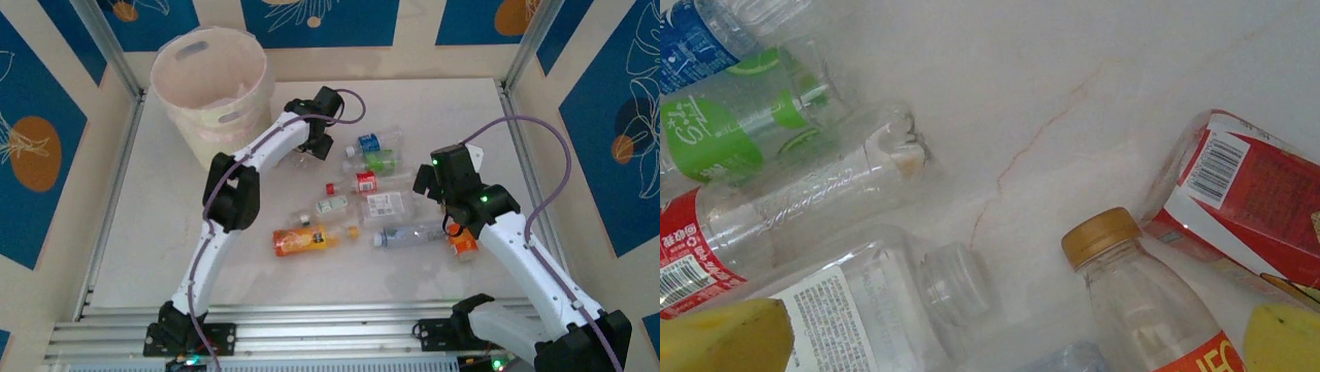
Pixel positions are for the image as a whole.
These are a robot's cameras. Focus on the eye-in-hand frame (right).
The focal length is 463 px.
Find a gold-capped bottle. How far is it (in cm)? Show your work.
Pixel: (1165, 347)
Opposite edges: (1108, 369), (1209, 313)
Size in pixels = √((1209 − 1108)² + (369 − 313)²) = 115 px
Physical size ≈ 5.4 cm
Distance from the camera = focal length × physical size ÷ size in pixels = 463 × 5.4 ÷ 115 = 21.7 cm
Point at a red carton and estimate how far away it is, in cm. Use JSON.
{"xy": [1271, 200], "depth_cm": 20.3}
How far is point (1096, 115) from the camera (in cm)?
29.0
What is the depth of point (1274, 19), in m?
0.297
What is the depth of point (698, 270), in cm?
22.9
